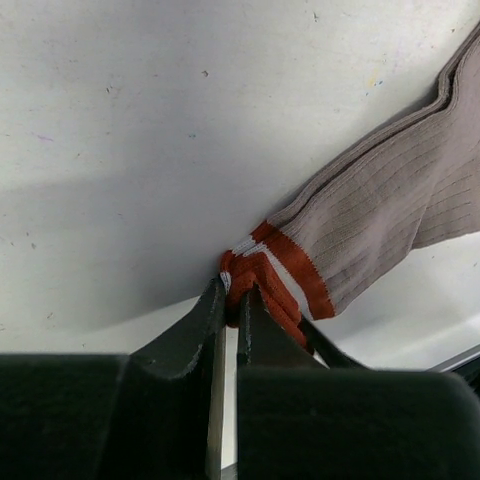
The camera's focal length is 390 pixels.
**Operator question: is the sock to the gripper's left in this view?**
nope

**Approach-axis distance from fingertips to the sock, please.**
approx. 4.6 cm

